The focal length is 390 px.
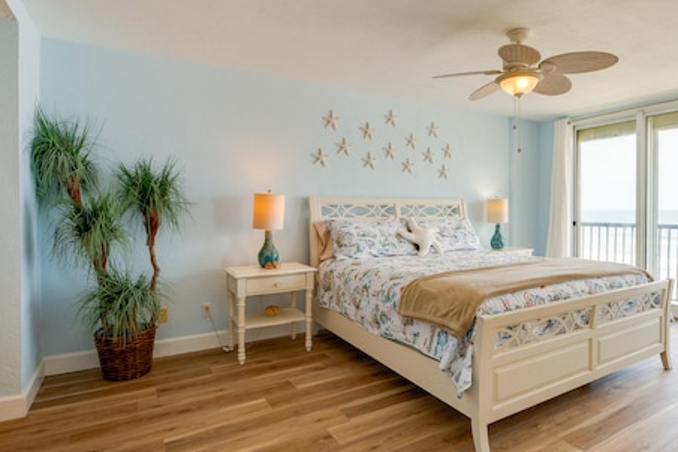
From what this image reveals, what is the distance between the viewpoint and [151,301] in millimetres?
3032

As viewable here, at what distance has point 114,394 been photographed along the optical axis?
9.18ft

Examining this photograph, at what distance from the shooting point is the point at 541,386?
7.12 ft

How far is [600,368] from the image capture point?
2411mm

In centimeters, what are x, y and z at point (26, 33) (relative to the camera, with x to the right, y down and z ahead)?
(-194, -121, 267)

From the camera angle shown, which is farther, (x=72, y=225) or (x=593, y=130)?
(x=593, y=130)

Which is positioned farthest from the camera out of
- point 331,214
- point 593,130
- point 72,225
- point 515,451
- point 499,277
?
point 593,130

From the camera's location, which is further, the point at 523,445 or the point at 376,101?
the point at 376,101

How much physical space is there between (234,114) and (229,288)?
1.55 metres

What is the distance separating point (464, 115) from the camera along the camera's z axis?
479cm

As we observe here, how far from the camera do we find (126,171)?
3.21 meters

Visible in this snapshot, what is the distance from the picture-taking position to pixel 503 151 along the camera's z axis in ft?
16.8

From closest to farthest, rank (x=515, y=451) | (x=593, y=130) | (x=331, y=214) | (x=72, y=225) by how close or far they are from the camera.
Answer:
(x=515, y=451) → (x=72, y=225) → (x=331, y=214) → (x=593, y=130)

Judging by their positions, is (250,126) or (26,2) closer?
(26,2)

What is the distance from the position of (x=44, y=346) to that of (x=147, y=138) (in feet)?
5.58

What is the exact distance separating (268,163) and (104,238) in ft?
4.91

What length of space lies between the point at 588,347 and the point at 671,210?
290cm

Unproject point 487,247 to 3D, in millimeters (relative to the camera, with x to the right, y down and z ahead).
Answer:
(1965, 279, 5004)

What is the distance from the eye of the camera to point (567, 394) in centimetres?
254

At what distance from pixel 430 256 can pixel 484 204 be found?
1814mm

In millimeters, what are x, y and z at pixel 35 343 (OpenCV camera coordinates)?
(-2017, 784, 2922)

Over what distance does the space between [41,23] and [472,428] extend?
375 cm

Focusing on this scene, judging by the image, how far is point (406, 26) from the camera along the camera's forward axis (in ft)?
8.52
